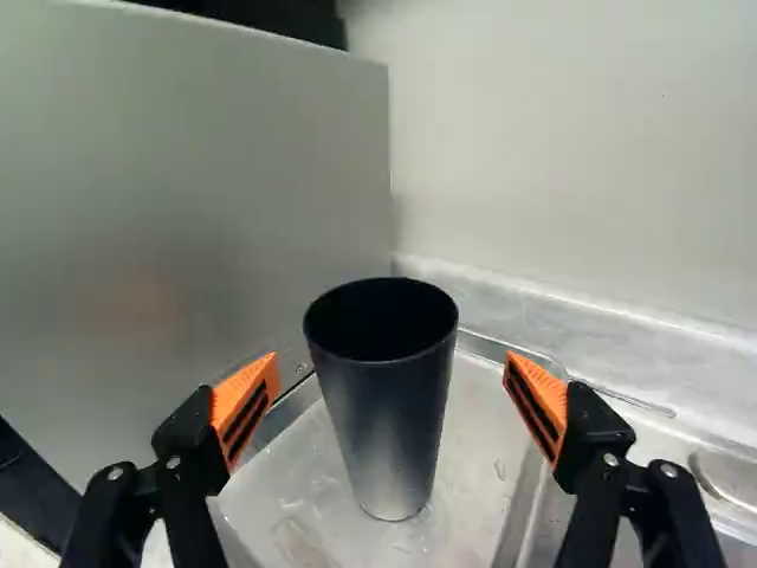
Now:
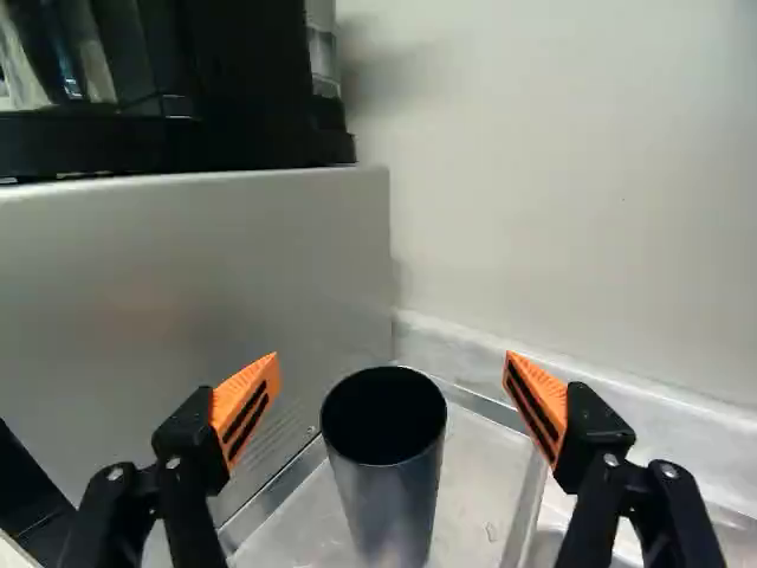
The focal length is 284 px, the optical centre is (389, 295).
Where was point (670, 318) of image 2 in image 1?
[705, 240]
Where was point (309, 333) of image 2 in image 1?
[295, 251]
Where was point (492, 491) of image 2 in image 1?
[500, 430]
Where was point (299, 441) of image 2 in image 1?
[289, 378]
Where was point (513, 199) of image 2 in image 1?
[532, 106]
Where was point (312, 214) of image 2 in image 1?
[295, 100]
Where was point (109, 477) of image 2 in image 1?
on the gripper
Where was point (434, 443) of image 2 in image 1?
[444, 340]
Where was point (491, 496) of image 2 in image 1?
[499, 435]
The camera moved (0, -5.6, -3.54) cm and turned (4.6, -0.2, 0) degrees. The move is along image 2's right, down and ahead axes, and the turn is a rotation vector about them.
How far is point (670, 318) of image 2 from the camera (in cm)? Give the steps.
Match in image 1: (705, 240)
Lens distortion: too large to triangulate
Depth by eye ~ 29.5 cm
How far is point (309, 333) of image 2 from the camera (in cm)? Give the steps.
Match in image 1: (295, 251)
Lens distortion: small
Corrected for the turn = (295, 251) rotated by (-4.6, 0.2, 0) degrees = (297, 274)
Parallax in y = 274 - 333 = -59 px
Pixels from centre = 274 - 295 = -21 px
Depth = (focal length * move down - pixels from centre * move ahead) / parallax = (284 * (-5.6) - (-21) * (-3.54)) / (-59) = (-1590.4 - 74.34) / (-59) = -1664.74 / (-59) = 28.2 cm
